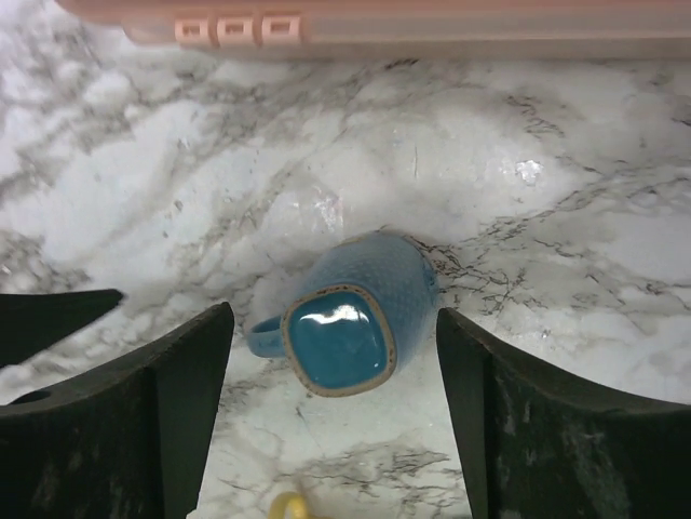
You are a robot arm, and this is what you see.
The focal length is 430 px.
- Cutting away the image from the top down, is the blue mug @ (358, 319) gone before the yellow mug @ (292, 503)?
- Yes
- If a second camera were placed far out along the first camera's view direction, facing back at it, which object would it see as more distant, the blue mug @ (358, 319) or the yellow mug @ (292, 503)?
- The blue mug
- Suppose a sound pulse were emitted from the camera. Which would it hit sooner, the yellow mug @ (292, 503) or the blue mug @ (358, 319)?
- The blue mug
